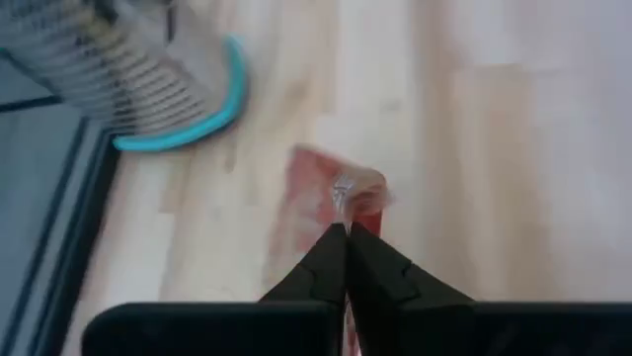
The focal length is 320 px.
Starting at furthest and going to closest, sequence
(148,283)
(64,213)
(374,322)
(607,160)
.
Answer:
(64,213)
(148,283)
(607,160)
(374,322)

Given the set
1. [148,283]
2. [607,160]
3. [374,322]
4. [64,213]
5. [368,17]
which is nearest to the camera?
[374,322]

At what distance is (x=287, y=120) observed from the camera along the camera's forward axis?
0.973ft

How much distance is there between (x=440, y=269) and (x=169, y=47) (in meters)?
0.26

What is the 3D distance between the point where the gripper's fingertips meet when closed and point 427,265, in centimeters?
13.4

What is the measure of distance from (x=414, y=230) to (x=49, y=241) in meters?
0.36

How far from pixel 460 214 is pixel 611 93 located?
0.14 meters

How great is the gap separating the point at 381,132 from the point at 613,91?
0.16m

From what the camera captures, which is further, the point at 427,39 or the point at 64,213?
the point at 64,213

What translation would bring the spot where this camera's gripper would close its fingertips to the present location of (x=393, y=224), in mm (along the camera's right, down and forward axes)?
(45, 13, 126)

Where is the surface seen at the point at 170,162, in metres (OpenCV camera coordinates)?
(-0.149, -0.019, 0.322)

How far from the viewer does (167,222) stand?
29.8 cm

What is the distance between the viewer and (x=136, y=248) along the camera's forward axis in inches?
11.74

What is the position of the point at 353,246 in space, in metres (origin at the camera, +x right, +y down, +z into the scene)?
(0.010, 0.018, 0.087)

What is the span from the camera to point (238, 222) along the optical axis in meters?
0.28

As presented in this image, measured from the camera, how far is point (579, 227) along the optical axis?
0.20 m

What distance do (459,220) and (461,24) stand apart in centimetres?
17.4

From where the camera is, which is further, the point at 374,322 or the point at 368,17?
the point at 368,17

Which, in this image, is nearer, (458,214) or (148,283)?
(458,214)

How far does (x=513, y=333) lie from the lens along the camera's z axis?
0.04 m

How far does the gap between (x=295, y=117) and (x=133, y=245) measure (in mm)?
195

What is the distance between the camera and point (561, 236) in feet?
0.66

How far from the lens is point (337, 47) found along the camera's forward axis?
0.31 m

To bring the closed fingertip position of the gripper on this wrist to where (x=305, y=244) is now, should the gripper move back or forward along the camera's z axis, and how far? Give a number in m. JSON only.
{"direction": "forward", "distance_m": 0.141}

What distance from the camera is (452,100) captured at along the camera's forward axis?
0.26 metres

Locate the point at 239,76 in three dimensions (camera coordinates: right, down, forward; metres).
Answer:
(-0.075, -0.100, 0.305)

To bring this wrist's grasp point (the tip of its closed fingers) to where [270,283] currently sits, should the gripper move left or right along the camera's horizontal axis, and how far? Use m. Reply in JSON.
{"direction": "left", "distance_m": 0.047}
